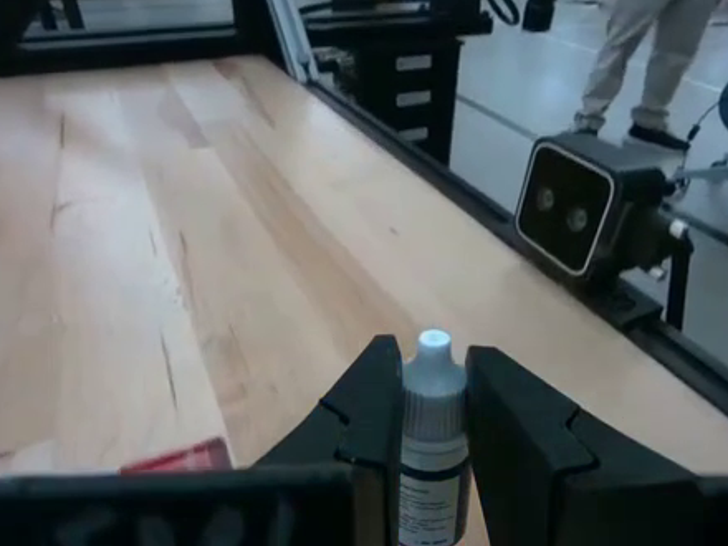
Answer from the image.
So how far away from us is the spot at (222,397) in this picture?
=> 17.0cm
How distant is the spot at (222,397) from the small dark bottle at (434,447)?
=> 9.3cm
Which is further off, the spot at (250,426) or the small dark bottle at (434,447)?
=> the spot at (250,426)
